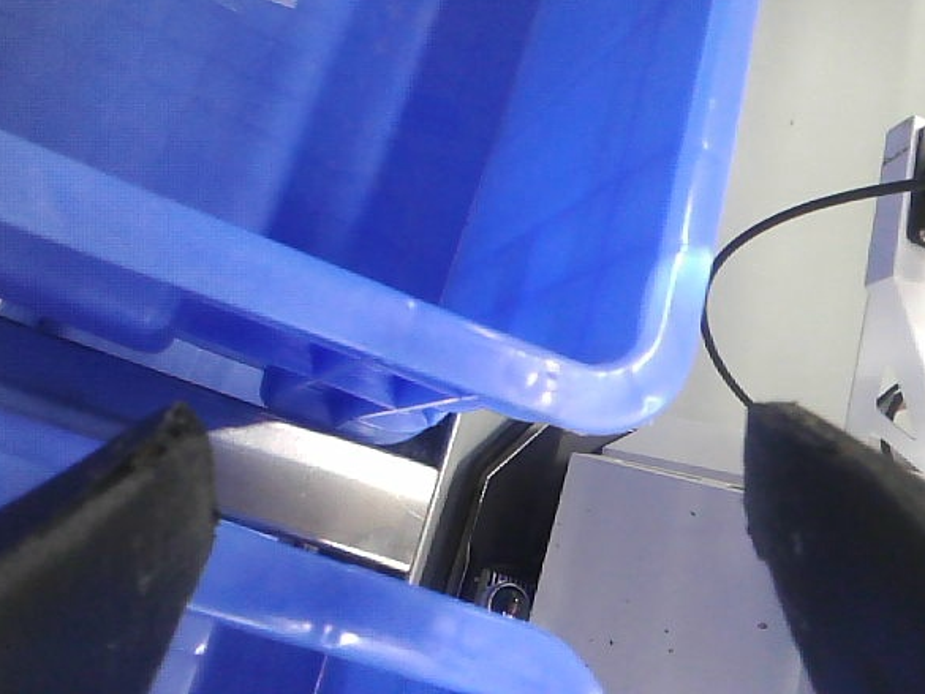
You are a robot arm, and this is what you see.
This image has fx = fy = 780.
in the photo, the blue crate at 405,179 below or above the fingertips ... above
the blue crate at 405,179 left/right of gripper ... left
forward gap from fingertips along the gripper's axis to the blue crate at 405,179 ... 26.2 cm
